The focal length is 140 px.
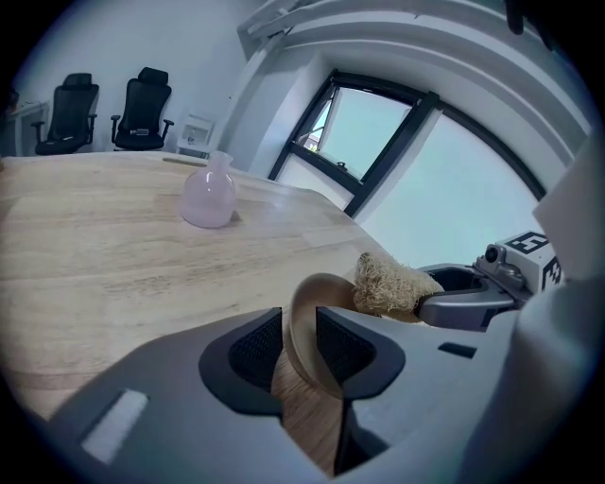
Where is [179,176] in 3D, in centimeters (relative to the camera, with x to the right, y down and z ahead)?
(-23.9, -12.3, 21.8)

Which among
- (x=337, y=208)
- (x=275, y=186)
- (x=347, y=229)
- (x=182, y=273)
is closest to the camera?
(x=182, y=273)

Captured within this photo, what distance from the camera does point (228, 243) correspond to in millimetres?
172

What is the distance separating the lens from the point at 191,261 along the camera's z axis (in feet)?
0.412

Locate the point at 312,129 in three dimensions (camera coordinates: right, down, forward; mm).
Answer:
(130, -1146, 1286)

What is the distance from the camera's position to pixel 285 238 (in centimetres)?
24.9

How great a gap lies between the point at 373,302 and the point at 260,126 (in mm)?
1602

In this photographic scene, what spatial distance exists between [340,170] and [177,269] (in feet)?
3.761

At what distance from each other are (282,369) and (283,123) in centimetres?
156.5

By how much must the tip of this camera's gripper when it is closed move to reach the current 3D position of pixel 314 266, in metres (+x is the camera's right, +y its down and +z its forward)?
(0.015, -0.008, 0.122)

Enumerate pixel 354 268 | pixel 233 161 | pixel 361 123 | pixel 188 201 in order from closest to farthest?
pixel 188 201 → pixel 354 268 → pixel 361 123 → pixel 233 161

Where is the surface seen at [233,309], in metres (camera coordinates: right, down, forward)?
(-0.060, 0.065, 0.115)

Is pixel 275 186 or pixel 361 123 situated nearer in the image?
pixel 275 186

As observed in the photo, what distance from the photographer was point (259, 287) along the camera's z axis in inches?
5.85

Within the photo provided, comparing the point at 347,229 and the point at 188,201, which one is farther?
the point at 347,229

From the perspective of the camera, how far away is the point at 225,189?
17.2 centimetres

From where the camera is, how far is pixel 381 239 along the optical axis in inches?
36.76

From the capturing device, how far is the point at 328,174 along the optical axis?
1088 millimetres

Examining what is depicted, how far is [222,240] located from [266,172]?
1460 mm

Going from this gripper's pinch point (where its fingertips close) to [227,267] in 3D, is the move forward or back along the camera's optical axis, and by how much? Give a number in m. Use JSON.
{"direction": "forward", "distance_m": 0.036}

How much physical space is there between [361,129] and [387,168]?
0.571 metres

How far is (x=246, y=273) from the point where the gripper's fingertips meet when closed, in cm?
8.2

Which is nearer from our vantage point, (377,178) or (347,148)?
(377,178)

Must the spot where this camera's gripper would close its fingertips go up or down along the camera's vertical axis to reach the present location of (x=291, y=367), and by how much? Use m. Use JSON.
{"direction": "down", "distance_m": 0.058}

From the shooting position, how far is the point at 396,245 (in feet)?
2.857

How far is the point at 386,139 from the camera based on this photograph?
88.0 centimetres

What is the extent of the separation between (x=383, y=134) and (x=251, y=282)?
1.351 meters
